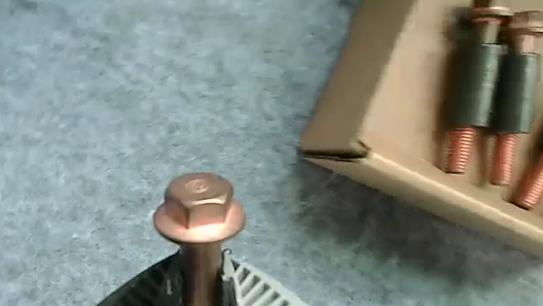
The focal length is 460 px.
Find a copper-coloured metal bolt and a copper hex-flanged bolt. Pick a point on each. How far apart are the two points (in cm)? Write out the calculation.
Copper-coloured metal bolt: pixel (491, 10), depth: about 18.7 cm
Copper hex-flanged bolt: pixel (528, 26), depth: about 19.1 cm
Difference across the image: about 1.9 cm
Depth difference = 19.1 - 18.7 = 0.4 cm
Total distance = sqrt(difference across the image^2 + depth difference^2) = sqrt(1.9^2 + 0.4^2) = 1.9 cm
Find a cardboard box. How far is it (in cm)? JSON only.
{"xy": [369, 96], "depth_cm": 15.1}
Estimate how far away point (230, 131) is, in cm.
19.3
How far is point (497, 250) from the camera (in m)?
0.224
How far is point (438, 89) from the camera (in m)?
0.207
